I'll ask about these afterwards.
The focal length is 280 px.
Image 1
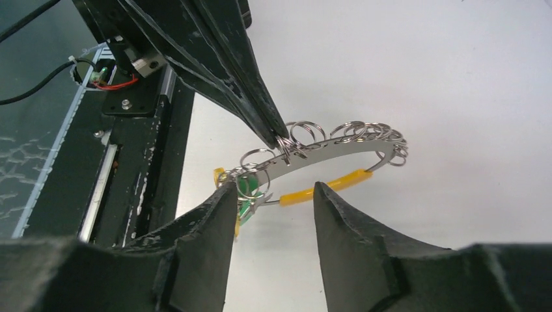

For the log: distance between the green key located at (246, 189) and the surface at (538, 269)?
14.4 cm
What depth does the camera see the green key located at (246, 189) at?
16.7 cm
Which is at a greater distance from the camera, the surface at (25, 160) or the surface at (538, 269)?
The surface at (25, 160)
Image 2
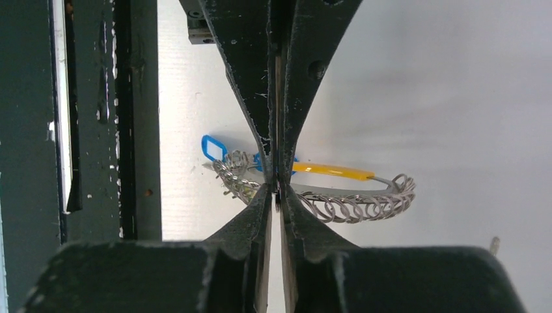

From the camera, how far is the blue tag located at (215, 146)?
28.4 cm
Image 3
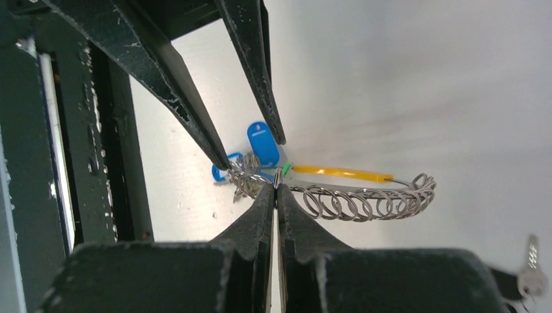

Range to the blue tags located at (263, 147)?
26.1 cm
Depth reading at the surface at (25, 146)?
30.6 cm
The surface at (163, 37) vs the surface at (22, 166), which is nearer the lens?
The surface at (163, 37)
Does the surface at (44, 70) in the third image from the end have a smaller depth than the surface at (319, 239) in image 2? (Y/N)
N
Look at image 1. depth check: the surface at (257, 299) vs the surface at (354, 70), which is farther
The surface at (354, 70)
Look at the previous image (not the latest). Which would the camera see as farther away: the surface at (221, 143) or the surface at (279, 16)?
The surface at (221, 143)
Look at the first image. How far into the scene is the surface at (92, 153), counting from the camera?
35.3 cm
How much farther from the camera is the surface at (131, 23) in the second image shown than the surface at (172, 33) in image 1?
15.9 cm
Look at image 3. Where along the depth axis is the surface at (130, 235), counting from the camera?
30.7 cm
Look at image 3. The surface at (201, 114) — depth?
13.0 cm
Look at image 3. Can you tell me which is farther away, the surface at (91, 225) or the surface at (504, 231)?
The surface at (91, 225)
